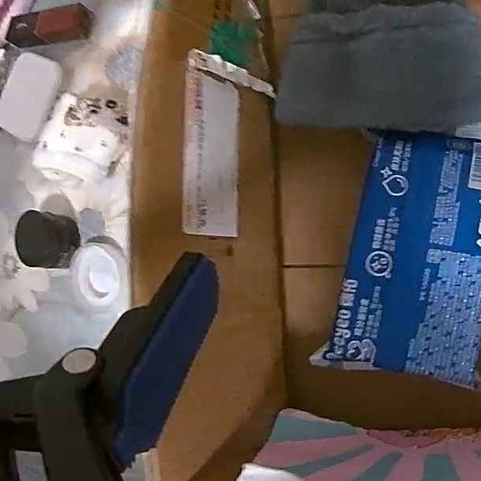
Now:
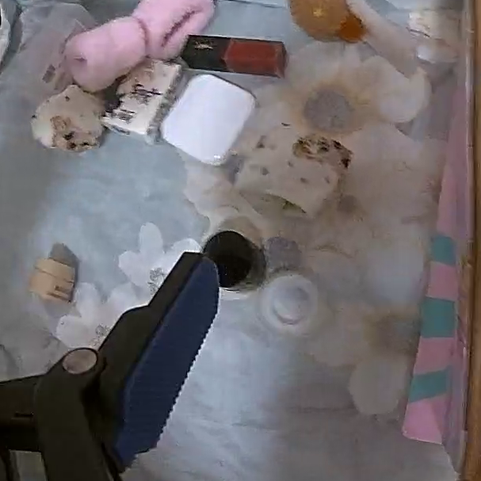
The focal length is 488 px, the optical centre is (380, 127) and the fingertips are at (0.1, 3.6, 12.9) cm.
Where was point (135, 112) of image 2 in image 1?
out of view
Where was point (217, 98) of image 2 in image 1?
[30, 75]
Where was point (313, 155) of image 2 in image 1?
[82, 121]
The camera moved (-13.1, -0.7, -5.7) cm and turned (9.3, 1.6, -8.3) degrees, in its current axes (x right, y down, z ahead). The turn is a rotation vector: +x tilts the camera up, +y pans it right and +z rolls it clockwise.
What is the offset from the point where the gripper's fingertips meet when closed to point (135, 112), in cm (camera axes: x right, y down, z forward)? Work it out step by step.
Match in image 1: out of view, so can't triangulate
Estimated depth ≈ 32.1 cm
Right of the camera ≈ -17.7 cm
Down from the camera ≈ -1.1 cm
From the fingertips = (right, down, depth) - fingertips = (-17.7, -1.1, 32.1) - (0.1, 3.6, 12.9) = (-17.8, -4.7, 19.2) cm
Would closing now pinch that exact spot? no
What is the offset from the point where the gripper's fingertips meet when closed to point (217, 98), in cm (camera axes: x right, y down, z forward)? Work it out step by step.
Match in image 1: (30, 75)
Lens distortion: too large to triangulate
Estimated depth ≈ 33.3 cm
Right of the camera ≈ -11.6 cm
Down from the camera ≈ -2.0 cm
From the fingertips = (right, down, depth) - fingertips = (-11.6, -2.0, 33.3) - (0.1, 3.6, 12.9) = (-11.7, -5.6, 20.4) cm
Would closing now pinch that exact spot? no
